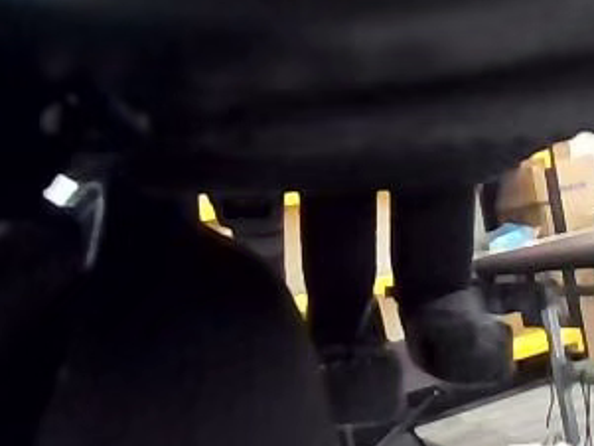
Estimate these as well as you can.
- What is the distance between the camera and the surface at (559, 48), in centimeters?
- 5.5 centimeters.
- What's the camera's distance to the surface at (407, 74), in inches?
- 2.2 inches.
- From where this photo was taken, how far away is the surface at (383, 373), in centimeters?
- 11.9 centimeters.
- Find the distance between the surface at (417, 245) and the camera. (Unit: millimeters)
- 121 millimeters.
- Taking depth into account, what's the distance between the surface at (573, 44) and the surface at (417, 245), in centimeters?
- 6.9 centimeters.
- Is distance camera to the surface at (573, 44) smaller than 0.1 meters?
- Yes.
